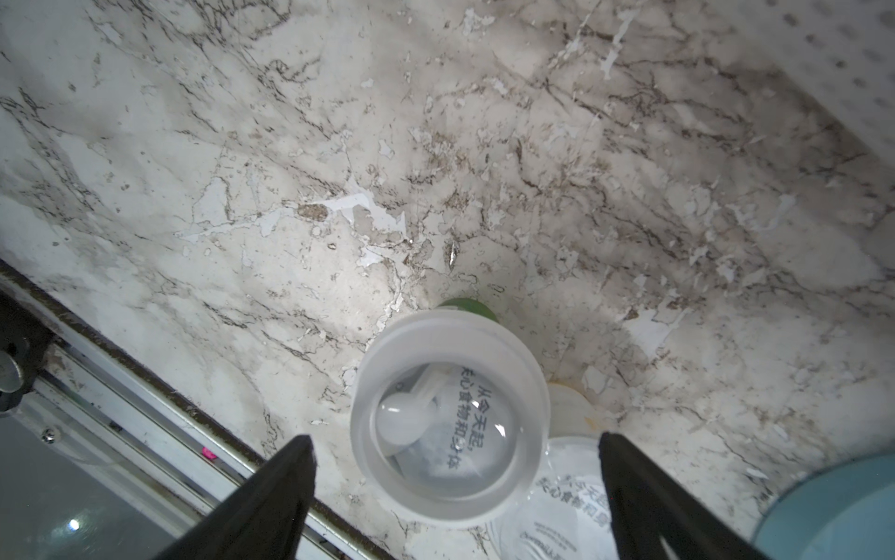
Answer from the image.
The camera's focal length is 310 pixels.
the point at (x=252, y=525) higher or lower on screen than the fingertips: lower
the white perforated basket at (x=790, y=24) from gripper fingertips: 0.208 metres
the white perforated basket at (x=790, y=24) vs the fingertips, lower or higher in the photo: higher
